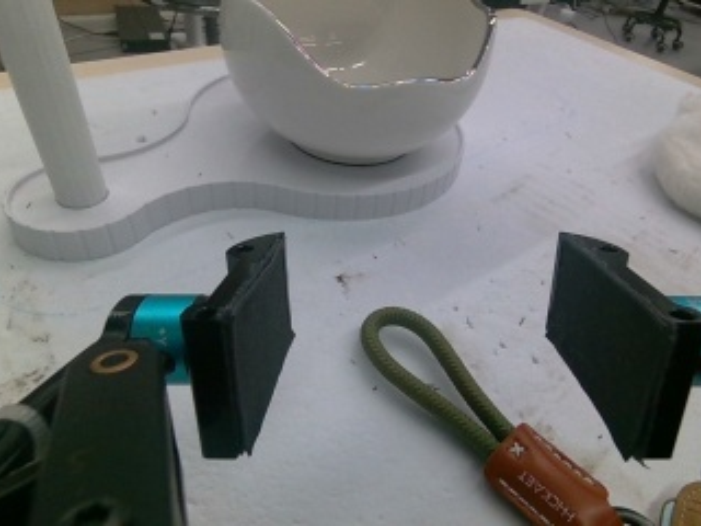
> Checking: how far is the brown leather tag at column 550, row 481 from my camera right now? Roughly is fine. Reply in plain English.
As far as I can tell, the brown leather tag at column 550, row 481 is 14 cm from the camera.
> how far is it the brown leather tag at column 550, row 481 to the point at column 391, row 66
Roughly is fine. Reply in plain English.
The point at column 391, row 66 lies at a distance from the brown leather tag at column 550, row 481 of about 24 cm.
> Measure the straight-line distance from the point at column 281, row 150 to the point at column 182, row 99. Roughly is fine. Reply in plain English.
The estimated distance from the point at column 182, row 99 to the point at column 281, row 150 is 10 cm.
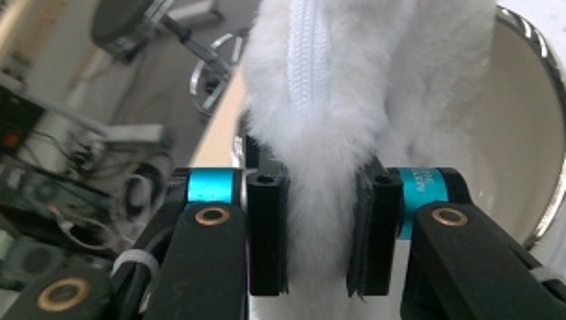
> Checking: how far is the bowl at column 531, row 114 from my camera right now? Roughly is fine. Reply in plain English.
As far as I can tell, the bowl at column 531, row 114 is 15 cm from the camera.
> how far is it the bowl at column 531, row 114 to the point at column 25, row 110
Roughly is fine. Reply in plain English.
The point at column 25, row 110 lies at a distance from the bowl at column 531, row 114 of about 261 cm.
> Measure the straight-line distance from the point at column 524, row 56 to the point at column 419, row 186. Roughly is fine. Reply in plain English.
The estimated distance from the point at column 419, row 186 to the point at column 524, row 56 is 9 cm.
